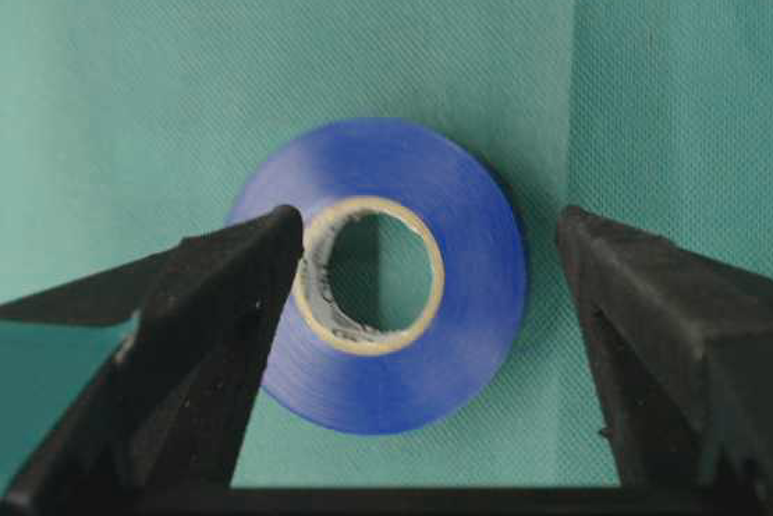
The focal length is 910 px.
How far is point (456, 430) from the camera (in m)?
0.221
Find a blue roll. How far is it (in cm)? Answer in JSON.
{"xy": [351, 378], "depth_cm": 20.2}
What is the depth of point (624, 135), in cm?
21.6
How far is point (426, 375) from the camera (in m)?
0.199
